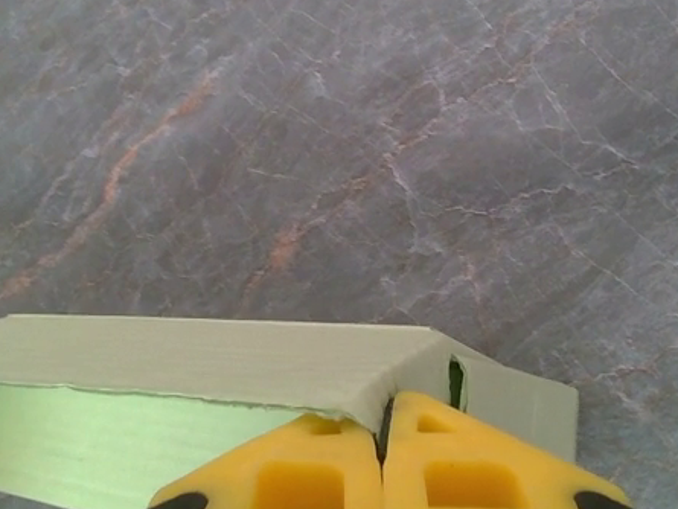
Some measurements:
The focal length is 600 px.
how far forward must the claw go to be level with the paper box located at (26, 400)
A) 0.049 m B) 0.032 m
A)
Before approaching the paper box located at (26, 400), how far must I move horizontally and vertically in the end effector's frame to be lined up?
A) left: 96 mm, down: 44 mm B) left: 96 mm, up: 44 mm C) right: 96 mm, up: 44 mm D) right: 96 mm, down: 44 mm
A)
